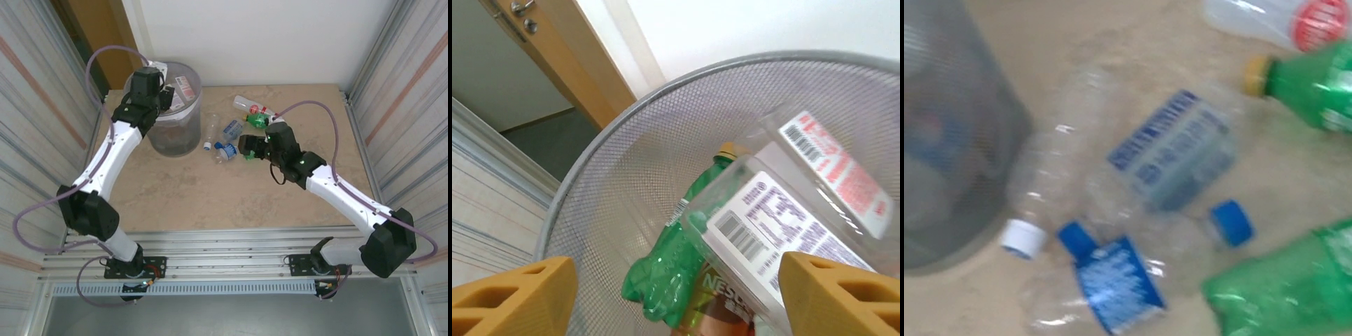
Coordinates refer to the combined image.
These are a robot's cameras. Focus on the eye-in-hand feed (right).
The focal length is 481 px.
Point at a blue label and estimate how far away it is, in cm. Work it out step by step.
Location: (1112, 287)
Opposite edges: (1097, 248), (1136, 322)
Size in pixels = √((1136 - 1097)² + (322 - 248)²) = 84 px
Real size ≈ 5.2 cm
Distance = focal length × real size / size in pixels = 481 × 5.2 / 84 = 29.8 cm
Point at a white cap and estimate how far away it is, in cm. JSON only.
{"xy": [1023, 239], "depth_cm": 35.2}
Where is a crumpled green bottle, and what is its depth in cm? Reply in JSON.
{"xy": [1327, 287], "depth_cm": 24.6}
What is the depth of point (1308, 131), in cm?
35.9
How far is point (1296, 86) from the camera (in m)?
0.331
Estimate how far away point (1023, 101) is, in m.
0.490
